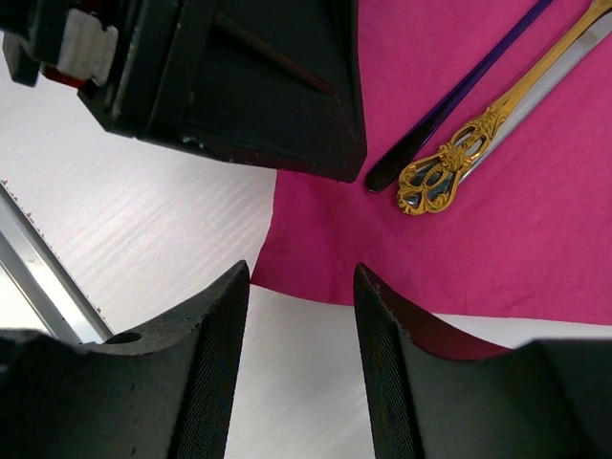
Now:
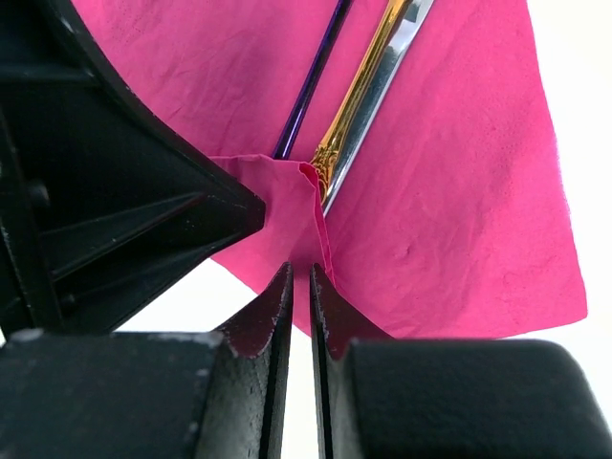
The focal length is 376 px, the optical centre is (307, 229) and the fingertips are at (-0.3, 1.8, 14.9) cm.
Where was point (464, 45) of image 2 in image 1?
out of view
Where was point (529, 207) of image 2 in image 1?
out of view
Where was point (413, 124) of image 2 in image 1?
[573, 115]
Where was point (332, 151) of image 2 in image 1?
[502, 113]
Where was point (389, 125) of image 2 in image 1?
[552, 110]
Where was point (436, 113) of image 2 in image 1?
[595, 112]
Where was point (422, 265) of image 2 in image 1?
[548, 239]
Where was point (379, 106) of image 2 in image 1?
[551, 90]
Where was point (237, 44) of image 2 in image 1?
out of view
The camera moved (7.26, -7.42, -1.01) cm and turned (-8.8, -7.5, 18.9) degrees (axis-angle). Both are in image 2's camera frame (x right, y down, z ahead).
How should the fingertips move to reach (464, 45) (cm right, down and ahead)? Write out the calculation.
In image 1: out of view, so can't triangulate
Estimated depth ≈ 14.6 cm
Right of the camera = (x - centre x) * depth / focal length = (464 - 307) * 14.6 / 376 = 6.1 cm
Down from the camera = (y - centre y) * depth / focal length = (45 - 229) * 14.6 / 376 = -7.1 cm
Offset = (right, down, depth) - fingertips = (6.1, -7.1, 14.6) - (-0.3, 1.8, 14.9) = (6.4, -8.9, -0.3) cm
Between the fingers? no
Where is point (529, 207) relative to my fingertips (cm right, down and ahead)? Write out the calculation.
In image 1: out of view, so can't triangulate
Estimated depth ≈ 14.8 cm
Right of the camera = (x - centre x) * depth / focal length = (529 - 307) * 14.8 / 376 = 8.7 cm
Down from the camera = (y - centre y) * depth / focal length = (207 - 229) * 14.8 / 376 = -0.9 cm
Offset = (right, down, depth) - fingertips = (8.7, -0.9, 14.8) - (-0.3, 1.8, 14.9) = (9.0, -2.7, -0.1) cm
Between the fingers? no
